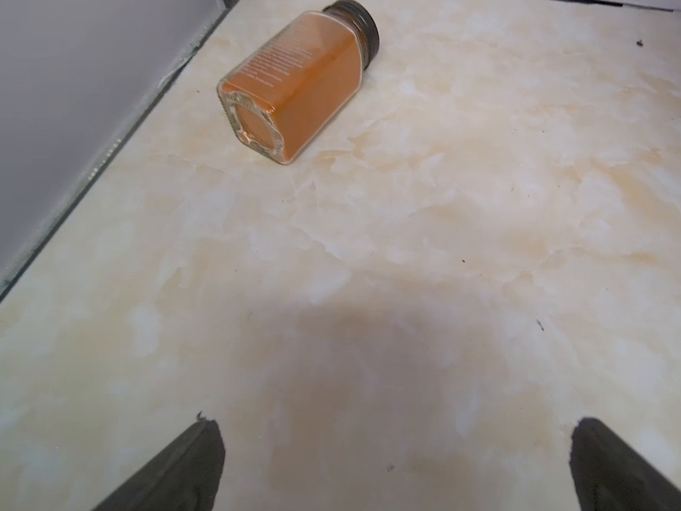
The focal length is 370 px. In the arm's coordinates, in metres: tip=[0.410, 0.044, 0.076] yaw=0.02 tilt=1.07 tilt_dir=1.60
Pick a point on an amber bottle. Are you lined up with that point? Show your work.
Amber bottle: pixel (284, 92)
Where the gripper would land, going straight down: (391, 469)
Error right in the picture ≈ -0.055 m
Error up in the picture ≈ 0.161 m
Picture right, in the arm's axes = (cos(yaw), sin(yaw)) = (cos(0.02), sin(0.02)) = (1.000, 0.020)
Picture up, in the arm's axes = (-sin(yaw), cos(yaw)) = (-0.020, 1.000)
Move = error right × picture right + error up × picture up = -0.055 × (1.000, 0.020) + 0.161 × (-0.020, 1.000) = (-0.058, 0.160) m
Target = tip + move = (0.410, 0.044) + (-0.058, 0.160) = (0.352, 0.204) m
Length of the move = √((-0.058)² + 0.160²) = 0.170 m
Lined up (within 0.02 m)? 0.170 ≥ 0.02, so no
